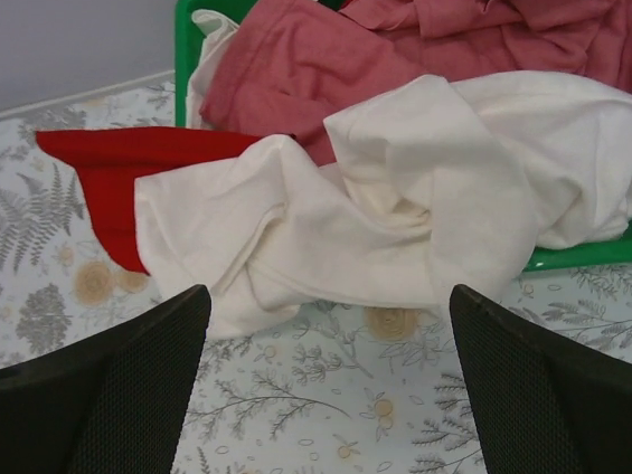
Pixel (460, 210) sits 8.4 in from the camera.
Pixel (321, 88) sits 13.1 in from the camera.
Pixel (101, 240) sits 10.7 in from the camera.
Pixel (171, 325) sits 4.6 in from the camera.
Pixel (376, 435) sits 12.1 in from the camera.
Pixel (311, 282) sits 9.5 in from the camera.
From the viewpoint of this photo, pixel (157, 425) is 4.2 in away.
